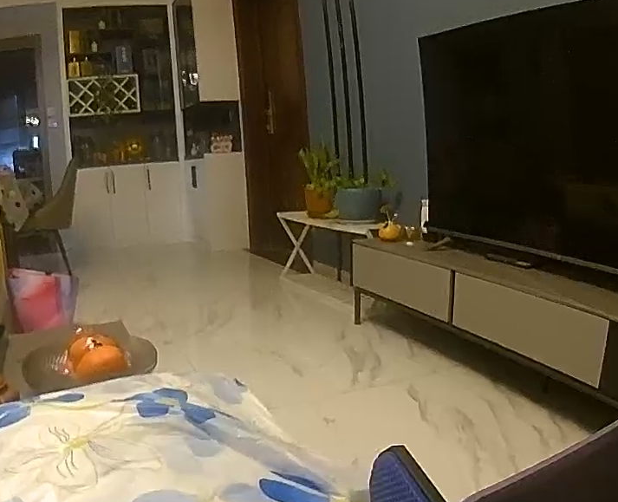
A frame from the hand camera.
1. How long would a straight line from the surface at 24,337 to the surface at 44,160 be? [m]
4.04m.
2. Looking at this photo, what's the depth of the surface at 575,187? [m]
1.61m.
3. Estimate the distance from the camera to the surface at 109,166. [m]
4.66m.
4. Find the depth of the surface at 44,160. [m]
4.46m.
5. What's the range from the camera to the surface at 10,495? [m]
0.24m.
